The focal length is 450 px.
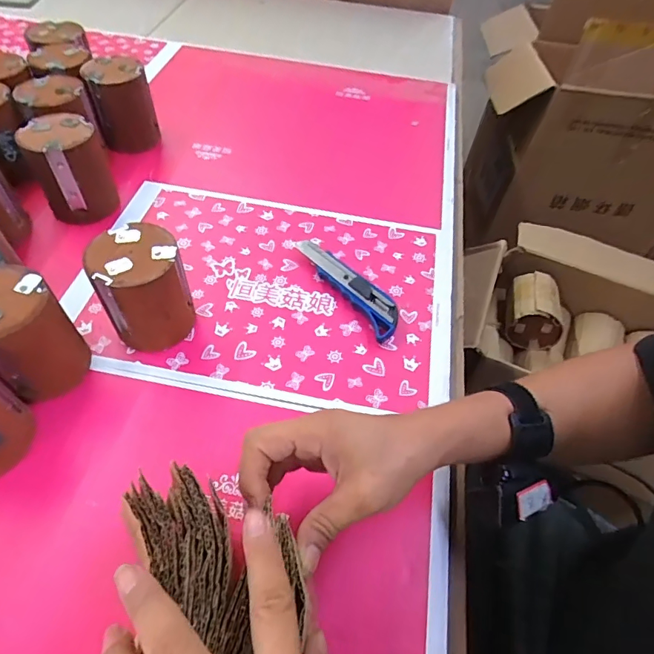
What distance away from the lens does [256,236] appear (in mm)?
557

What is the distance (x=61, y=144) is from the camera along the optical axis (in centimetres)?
47.9

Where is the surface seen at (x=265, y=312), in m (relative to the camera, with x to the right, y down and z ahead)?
(-0.067, -0.016, 0.488)

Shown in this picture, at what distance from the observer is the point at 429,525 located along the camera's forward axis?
372 millimetres

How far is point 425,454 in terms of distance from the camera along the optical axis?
0.972 ft

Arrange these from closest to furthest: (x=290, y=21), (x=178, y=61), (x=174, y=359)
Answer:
1. (x=174, y=359)
2. (x=178, y=61)
3. (x=290, y=21)

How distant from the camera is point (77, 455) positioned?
395mm

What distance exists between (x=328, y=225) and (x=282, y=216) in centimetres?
6.0

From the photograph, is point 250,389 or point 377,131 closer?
point 250,389

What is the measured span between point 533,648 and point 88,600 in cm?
36.6

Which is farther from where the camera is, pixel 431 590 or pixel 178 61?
pixel 178 61

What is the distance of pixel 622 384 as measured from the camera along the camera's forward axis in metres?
0.346

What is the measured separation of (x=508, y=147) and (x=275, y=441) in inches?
44.18

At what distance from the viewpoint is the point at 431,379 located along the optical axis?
45.4cm

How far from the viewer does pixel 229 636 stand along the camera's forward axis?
229 mm

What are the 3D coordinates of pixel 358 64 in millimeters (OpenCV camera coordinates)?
(80, -666, 1148)

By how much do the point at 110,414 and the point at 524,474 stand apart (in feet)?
1.173

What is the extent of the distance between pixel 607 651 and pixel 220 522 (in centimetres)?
26.9

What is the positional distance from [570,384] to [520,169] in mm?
844

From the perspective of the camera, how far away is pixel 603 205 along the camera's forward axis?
3.596 feet

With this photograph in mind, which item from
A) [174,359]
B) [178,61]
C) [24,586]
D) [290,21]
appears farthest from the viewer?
[290,21]

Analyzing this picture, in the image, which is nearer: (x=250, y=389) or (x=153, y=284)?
(x=153, y=284)

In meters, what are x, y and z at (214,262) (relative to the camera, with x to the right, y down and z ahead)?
(-0.131, -0.076, 0.526)
